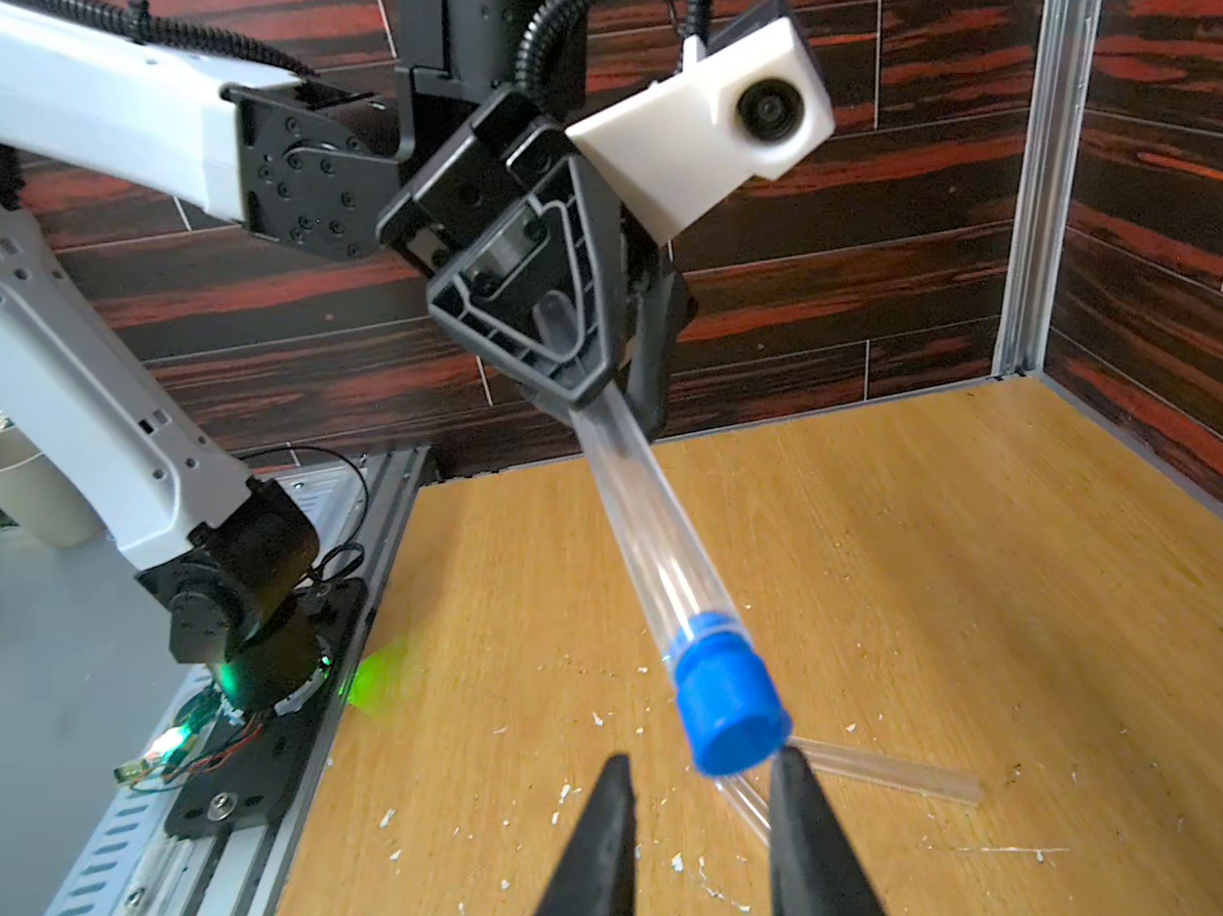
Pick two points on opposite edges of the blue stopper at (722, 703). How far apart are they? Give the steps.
Real size ~ 1.5 cm
Edges: (684, 722), (771, 680)
Apparent size = sqrt((771 - 684)**2 + (722 - 680)**2) = 97 px
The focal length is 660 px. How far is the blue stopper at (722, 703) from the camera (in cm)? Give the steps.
Depth = focal length * real size / apparent size = 660 * 1.5 / 97 = 10.2 cm
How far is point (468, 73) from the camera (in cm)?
25.9
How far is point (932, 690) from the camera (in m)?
0.438
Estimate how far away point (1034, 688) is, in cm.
43.1
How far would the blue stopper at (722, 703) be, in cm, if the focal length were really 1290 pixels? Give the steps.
Depth = focal length * real size / apparent size = 1290 * 1.5 / 97 = 19.9 cm
